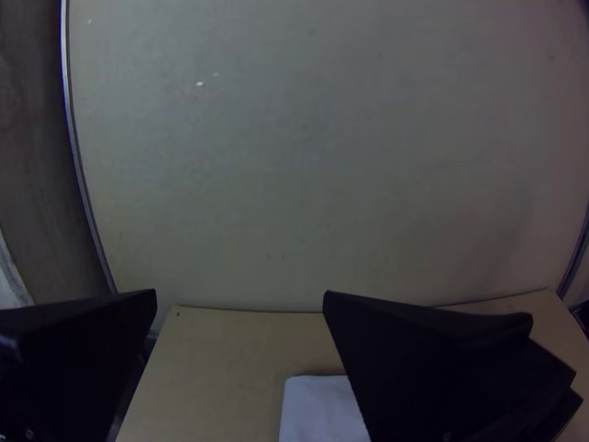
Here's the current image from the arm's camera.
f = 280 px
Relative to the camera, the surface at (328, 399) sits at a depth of 39 cm.
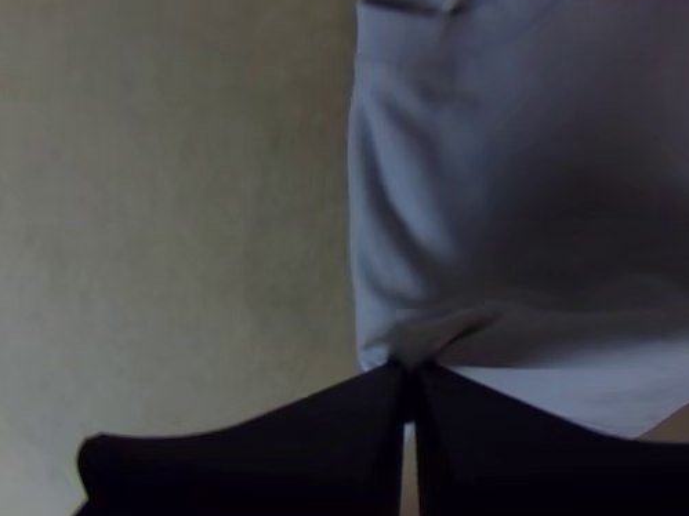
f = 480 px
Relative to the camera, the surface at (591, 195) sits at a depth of 19 cm.
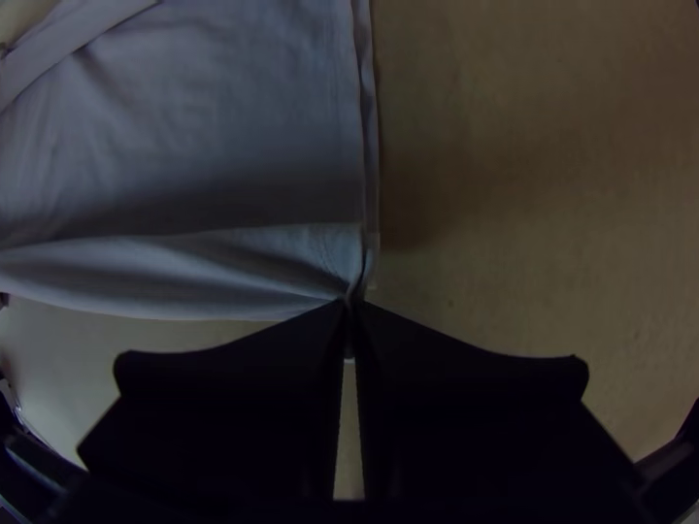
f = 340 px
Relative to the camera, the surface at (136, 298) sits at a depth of 18 cm.
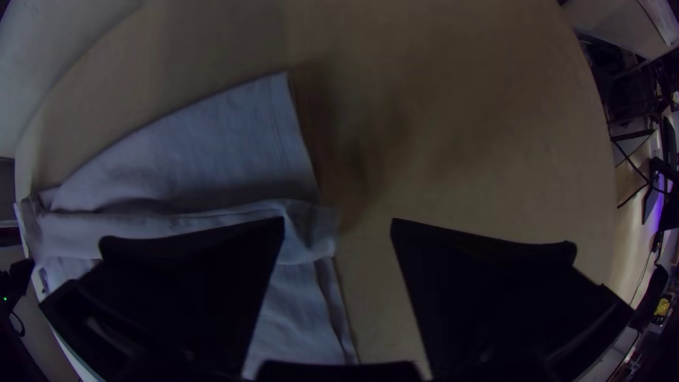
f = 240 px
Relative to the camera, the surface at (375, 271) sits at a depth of 14 cm.
